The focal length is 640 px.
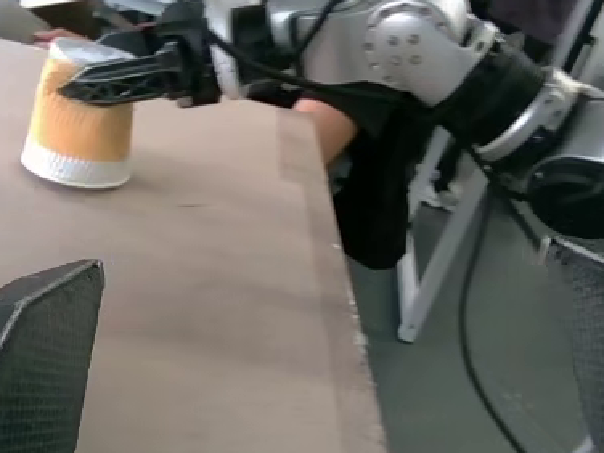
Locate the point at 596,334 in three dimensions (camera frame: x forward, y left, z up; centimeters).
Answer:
(8.6, -3.9, -1.5)

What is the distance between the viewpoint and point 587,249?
0.094 meters

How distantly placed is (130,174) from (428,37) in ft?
0.763

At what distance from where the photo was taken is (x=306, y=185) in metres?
0.543

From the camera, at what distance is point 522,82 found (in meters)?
0.368

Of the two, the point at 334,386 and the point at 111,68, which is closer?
the point at 334,386

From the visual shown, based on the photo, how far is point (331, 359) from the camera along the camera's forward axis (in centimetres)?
33.5

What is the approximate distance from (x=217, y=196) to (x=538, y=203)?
0.727 ft

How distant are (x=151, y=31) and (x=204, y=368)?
0.217 m

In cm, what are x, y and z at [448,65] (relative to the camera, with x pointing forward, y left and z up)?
(36.1, -8.2, 9.0)

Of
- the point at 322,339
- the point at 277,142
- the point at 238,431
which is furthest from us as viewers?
the point at 277,142

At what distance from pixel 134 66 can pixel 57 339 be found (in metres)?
0.327

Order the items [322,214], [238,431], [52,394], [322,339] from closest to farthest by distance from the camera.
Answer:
[52,394] → [238,431] → [322,339] → [322,214]

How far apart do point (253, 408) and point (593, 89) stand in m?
0.272

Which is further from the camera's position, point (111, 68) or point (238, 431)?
point (111, 68)

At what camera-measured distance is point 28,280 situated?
3.21 inches

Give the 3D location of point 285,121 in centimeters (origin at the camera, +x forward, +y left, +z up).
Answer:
(70.0, 1.9, 11.5)

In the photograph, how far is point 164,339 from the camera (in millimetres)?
308

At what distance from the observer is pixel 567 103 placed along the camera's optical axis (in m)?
0.373

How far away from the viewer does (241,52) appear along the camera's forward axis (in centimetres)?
36.6

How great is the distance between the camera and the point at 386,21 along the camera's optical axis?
0.352 m

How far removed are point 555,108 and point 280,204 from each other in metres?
0.209
